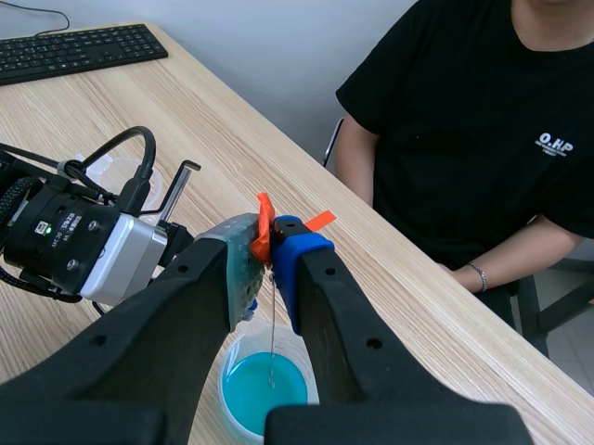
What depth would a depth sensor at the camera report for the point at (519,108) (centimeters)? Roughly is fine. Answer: 55 cm
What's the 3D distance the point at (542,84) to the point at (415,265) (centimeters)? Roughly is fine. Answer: 33 cm
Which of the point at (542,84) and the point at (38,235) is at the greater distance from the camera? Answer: the point at (542,84)
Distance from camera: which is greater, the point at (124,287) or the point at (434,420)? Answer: the point at (124,287)
